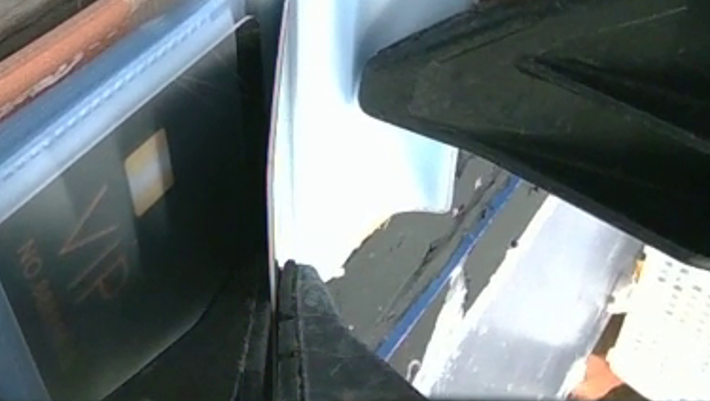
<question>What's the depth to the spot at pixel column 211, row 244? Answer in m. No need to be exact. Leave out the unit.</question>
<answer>0.14</answer>
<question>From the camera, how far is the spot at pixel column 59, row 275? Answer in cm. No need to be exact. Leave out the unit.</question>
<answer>11</answer>
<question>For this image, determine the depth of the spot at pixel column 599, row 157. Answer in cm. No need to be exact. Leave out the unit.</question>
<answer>17</answer>
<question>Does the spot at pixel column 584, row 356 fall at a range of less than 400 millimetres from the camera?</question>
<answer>No</answer>
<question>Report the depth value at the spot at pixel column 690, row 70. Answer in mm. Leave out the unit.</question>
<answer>153</answer>
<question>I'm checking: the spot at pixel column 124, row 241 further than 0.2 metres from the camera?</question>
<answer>No</answer>
